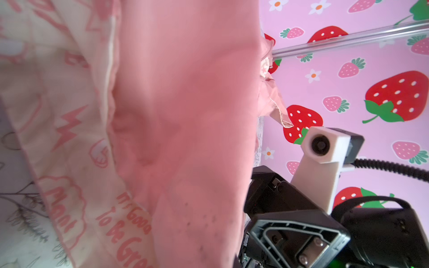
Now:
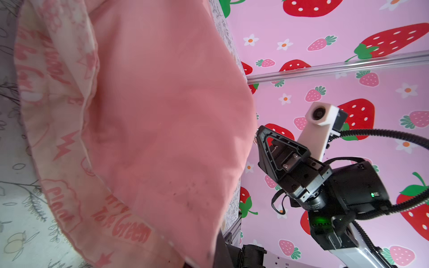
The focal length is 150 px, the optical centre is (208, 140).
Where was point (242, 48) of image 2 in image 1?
[266, 15]
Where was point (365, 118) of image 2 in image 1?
[416, 95]
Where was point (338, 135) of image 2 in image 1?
moved
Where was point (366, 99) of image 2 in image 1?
[419, 71]
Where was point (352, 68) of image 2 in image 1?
[403, 32]
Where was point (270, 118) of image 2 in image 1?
[293, 99]
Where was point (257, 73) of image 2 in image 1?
[280, 47]
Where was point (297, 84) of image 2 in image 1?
[329, 58]
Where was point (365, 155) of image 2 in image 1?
[412, 139]
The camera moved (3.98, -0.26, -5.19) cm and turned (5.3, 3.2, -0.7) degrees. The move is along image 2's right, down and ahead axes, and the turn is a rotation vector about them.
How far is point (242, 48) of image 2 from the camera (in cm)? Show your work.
Same point in image 1: (266, 15)
Lens distortion: small, but non-square pixels can throw off triangulation
Estimated depth ≈ 68.0 cm
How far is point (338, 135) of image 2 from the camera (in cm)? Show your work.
Same point in image 1: it moved, so can't triangulate
Estimated depth ≈ 21.2 cm
